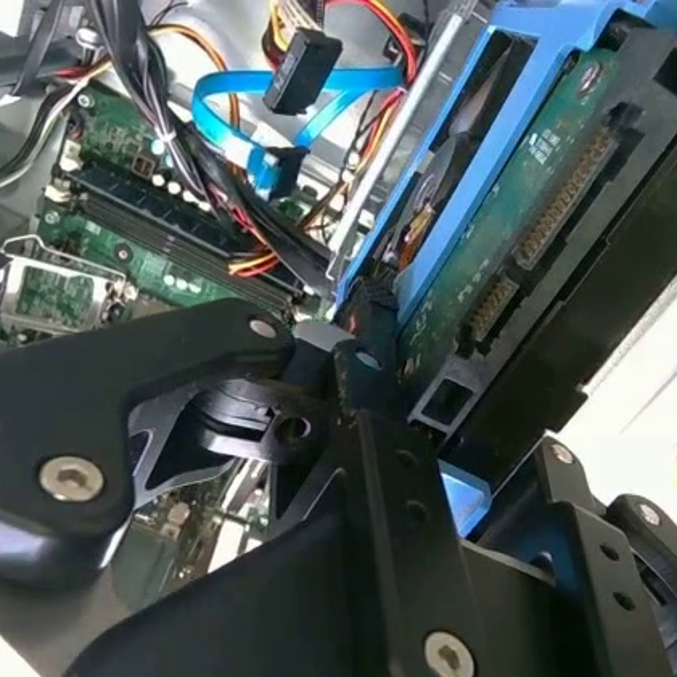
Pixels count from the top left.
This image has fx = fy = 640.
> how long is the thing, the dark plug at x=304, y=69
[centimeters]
It measures roughly 2.5 cm.
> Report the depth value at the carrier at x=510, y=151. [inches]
Looks like 5.0 in.
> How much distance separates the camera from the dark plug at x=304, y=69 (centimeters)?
Estimated at 17.7 cm.
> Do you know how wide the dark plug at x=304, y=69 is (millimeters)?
About 14 mm.
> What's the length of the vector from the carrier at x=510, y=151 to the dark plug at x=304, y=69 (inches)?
Somewhere around 3.2 in.
